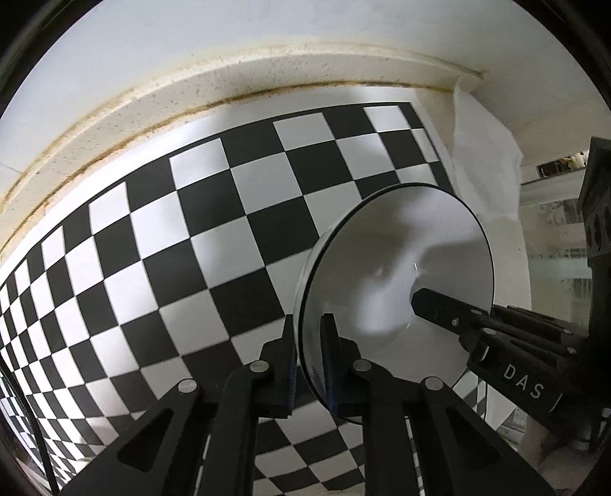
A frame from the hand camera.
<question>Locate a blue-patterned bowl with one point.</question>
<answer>I don't see any blue-patterned bowl in this image.</answer>
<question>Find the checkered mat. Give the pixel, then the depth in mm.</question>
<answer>column 160, row 244, 148 millimeters</answer>
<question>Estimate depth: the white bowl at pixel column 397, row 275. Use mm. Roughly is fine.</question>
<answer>Roughly 149 millimeters.</answer>
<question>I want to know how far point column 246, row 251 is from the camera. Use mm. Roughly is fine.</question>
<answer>163 millimeters.</answer>
